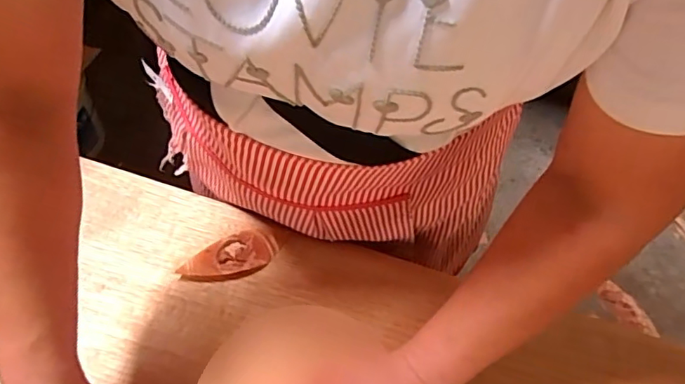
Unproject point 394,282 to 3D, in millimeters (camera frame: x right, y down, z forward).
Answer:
(51, 89, 526)

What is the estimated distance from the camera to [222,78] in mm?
279

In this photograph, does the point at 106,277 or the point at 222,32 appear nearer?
the point at 222,32

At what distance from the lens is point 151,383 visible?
0.451 meters

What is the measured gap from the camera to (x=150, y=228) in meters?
0.536

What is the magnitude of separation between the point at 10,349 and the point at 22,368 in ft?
0.048

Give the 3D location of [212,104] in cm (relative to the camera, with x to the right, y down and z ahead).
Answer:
(-9.3, -6.3, 38.2)

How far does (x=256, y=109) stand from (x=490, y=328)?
23.0 centimetres

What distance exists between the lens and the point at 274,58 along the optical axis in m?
0.248

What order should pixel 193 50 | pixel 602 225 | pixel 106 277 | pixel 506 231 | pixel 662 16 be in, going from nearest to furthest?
1. pixel 662 16
2. pixel 193 50
3. pixel 602 225
4. pixel 506 231
5. pixel 106 277

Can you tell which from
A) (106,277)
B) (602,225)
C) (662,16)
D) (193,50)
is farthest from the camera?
(106,277)

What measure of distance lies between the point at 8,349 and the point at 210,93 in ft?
0.689

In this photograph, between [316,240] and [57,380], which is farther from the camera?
[316,240]

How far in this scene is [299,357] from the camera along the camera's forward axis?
45.8 cm

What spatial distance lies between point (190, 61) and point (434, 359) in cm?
28.7

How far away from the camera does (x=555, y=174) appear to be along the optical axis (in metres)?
0.359

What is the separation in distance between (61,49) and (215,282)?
25.5 centimetres

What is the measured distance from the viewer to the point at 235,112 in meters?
0.372

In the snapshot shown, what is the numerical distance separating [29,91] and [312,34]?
0.194 metres

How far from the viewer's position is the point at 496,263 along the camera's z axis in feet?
1.294

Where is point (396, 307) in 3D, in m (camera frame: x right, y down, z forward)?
(0.051, 0.109, 0.506)

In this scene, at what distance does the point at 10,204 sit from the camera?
0.325 metres

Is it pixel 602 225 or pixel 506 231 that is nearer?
pixel 602 225
